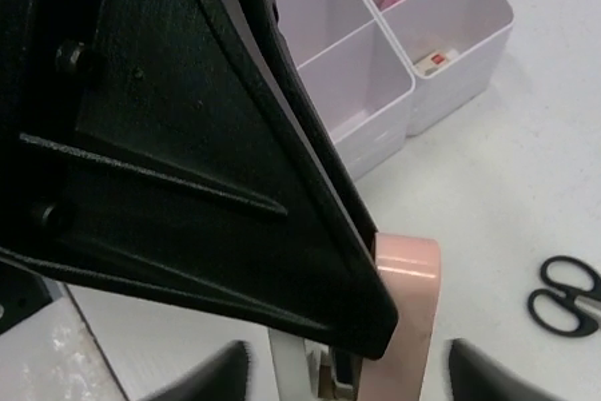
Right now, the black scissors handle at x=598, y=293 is 28.6 cm from the gripper tips.
